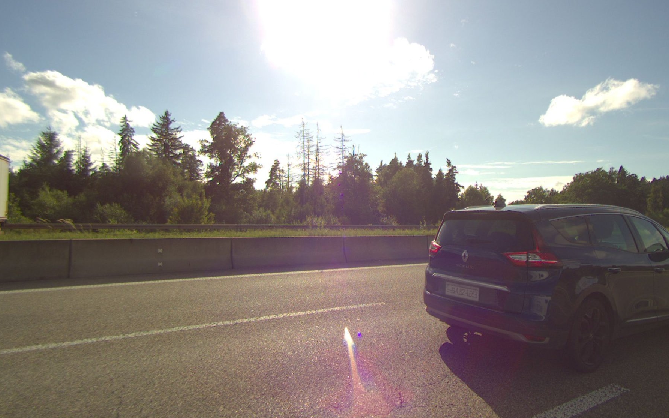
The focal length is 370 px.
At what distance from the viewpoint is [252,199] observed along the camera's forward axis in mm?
69869

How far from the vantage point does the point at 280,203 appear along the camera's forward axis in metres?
66.3

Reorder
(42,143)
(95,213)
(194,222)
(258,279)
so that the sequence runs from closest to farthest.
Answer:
(258,279), (194,222), (95,213), (42,143)

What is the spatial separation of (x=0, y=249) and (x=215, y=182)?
2428 inches

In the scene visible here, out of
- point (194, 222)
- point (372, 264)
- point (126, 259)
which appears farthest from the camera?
point (194, 222)

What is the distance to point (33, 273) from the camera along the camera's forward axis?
25.5 ft

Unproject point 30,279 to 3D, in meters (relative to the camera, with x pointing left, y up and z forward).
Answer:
(6.14, -1.37, 7.59)

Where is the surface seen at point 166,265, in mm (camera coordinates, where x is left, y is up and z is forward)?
(4102, -1323, 9115)

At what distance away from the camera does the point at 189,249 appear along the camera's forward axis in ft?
31.2

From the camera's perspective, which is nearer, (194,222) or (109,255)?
(109,255)

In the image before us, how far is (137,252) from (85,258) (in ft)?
3.31

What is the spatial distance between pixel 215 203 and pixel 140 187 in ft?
49.3

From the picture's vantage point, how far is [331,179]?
7949 centimetres

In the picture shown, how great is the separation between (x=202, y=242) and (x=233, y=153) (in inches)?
2509

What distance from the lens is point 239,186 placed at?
218 feet

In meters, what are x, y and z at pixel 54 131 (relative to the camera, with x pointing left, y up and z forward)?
(49.41, 13.16, 66.69)

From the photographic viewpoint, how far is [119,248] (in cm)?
871

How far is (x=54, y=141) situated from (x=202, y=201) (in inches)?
2053

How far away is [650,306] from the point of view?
426 centimetres

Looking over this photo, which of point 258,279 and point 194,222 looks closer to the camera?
point 258,279

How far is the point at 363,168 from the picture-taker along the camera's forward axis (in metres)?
78.6

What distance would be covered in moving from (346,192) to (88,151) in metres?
47.8

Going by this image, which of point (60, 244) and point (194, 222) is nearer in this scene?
point (60, 244)
